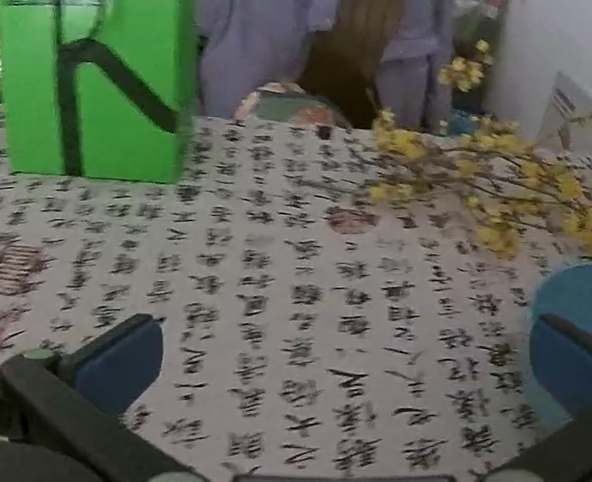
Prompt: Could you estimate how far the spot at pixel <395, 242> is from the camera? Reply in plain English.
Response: The depth is 50.8 cm.

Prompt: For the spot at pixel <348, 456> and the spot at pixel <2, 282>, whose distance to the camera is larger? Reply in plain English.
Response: It would be the spot at pixel <2, 282>.

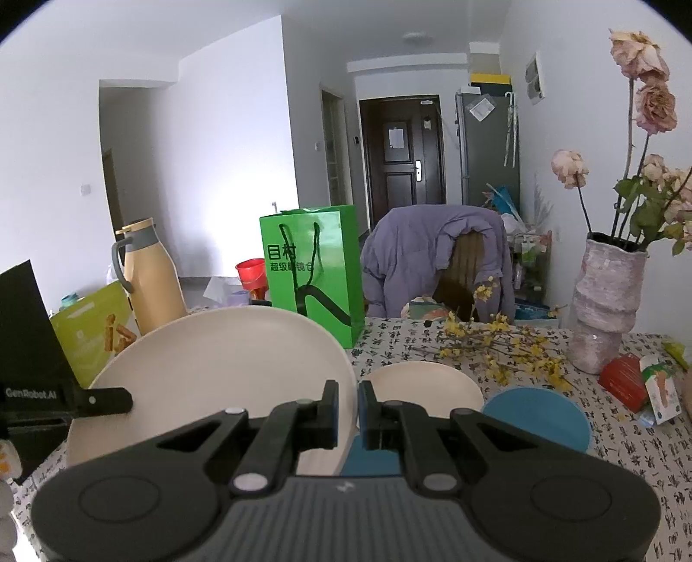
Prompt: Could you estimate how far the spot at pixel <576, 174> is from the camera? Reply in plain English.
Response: The depth is 41.5 cm.

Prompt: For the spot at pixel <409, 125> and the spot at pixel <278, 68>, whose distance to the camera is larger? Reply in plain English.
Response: It would be the spot at pixel <409, 125>.

